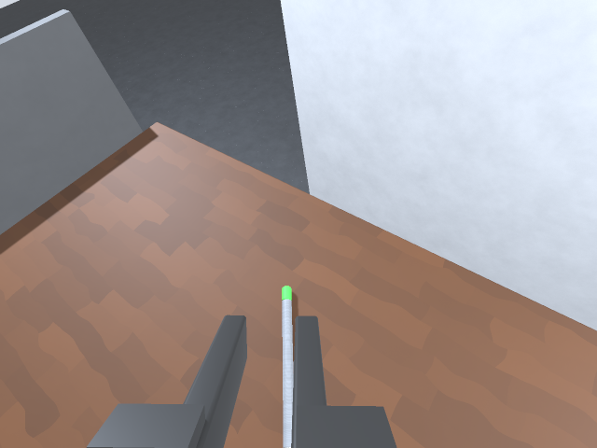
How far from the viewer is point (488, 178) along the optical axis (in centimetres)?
64.3

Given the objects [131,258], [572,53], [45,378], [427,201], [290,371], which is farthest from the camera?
[427,201]

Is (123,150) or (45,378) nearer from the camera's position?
(45,378)

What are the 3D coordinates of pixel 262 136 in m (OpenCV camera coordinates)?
(-0.166, -0.404, 1.565)

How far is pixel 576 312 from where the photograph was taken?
744 mm

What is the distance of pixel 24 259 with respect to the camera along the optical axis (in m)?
0.40

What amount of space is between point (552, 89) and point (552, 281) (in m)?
0.44

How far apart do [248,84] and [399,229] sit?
1330 mm

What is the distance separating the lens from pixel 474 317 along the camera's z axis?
293 millimetres

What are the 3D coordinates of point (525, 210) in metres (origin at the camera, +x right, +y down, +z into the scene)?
(0.431, -0.026, 0.641)

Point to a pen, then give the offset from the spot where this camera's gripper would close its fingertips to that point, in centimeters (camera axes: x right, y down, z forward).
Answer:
[287,366], offset (0.1, 7.8, 16.2)

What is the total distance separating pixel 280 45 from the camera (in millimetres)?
2078

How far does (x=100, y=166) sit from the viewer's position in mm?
486

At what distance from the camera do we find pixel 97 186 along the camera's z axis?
1.514 feet

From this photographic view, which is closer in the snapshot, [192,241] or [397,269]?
[397,269]

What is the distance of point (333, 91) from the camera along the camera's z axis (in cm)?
72.6

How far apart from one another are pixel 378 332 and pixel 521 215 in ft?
1.71

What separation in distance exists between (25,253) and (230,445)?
1.111ft
